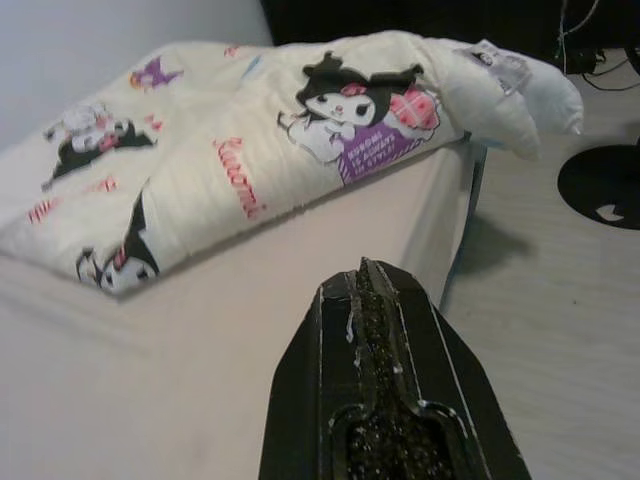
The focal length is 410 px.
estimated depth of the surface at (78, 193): 712 mm.
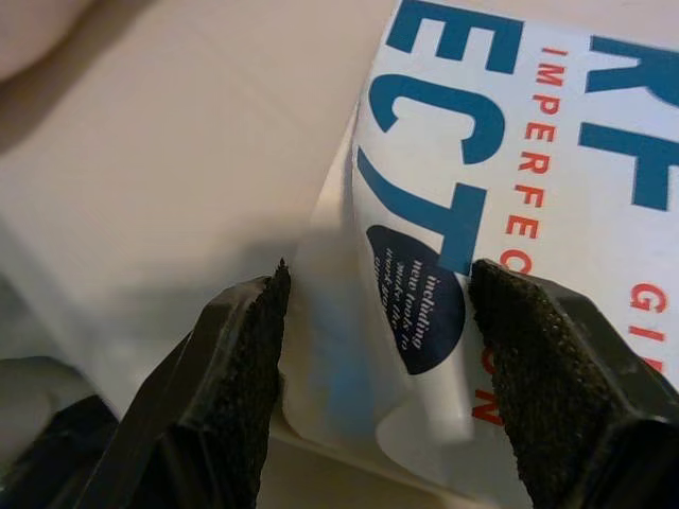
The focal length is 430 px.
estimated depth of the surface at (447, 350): 96 mm.
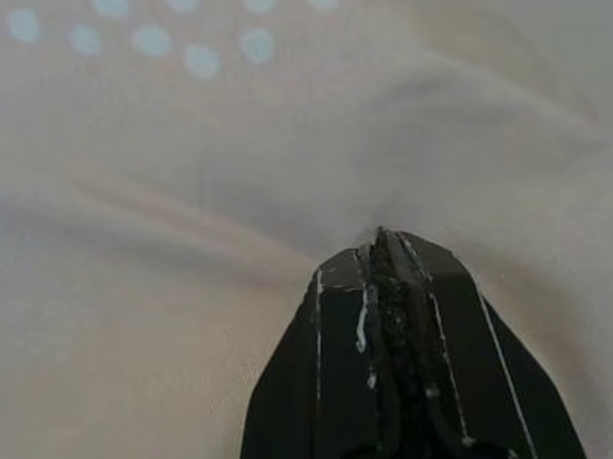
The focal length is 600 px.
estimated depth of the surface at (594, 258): 103 mm.
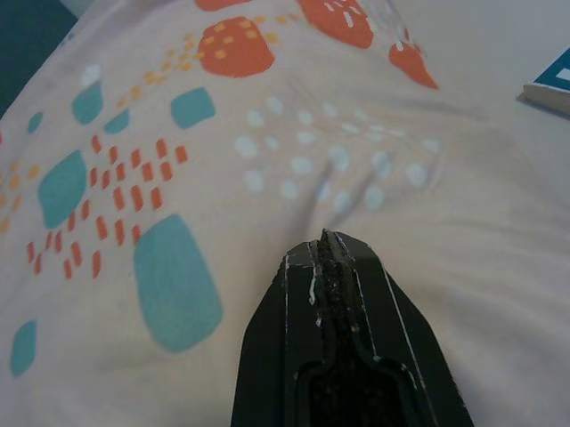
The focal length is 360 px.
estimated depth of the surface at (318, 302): 74 mm.
